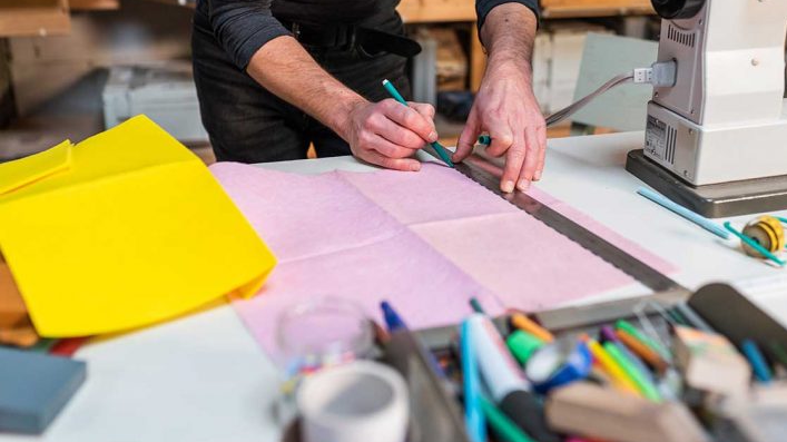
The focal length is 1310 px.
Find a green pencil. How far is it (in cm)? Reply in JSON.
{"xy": [404, 102], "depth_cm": 191.9}
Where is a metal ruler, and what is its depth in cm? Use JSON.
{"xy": [572, 232], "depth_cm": 168.3}
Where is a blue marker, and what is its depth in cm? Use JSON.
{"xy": [472, 392], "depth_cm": 129.6}
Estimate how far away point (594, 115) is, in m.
2.420
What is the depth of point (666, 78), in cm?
183.7
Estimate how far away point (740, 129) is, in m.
1.798
